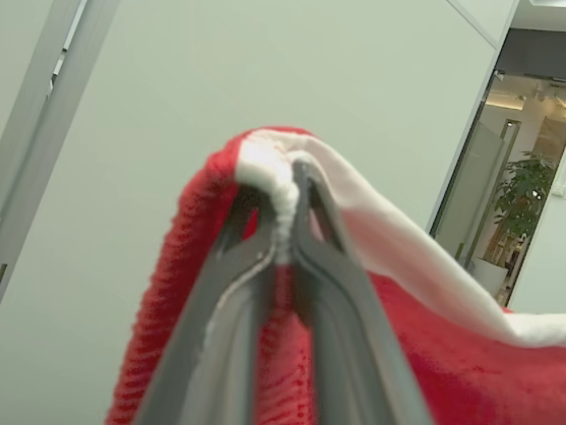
Is pixel column 146, row 189 nearer the camera than the doorway near column 527, row 107, or is it the reverse?
Pixel column 146, row 189.

Could you estimate how far pixel column 553, row 219 is from the camera? Measure in inches. Round it.
140 in.

Say the depth of pixel column 9, row 265. Measure in inches. Round it.
26 in.

